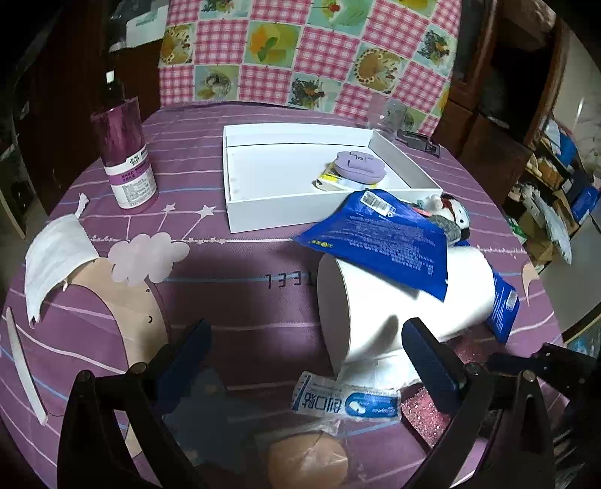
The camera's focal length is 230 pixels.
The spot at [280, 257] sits 20.2 cm from the camera.
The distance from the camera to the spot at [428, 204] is 24.5 cm.
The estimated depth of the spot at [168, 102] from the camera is 43.7 cm.
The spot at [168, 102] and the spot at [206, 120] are 19.5 cm apart.
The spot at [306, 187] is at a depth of 27.3 cm.
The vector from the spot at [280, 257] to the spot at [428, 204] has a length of 18.6 cm.
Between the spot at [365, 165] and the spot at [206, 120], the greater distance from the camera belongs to the spot at [206, 120].
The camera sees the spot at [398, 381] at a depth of 13.9 cm.
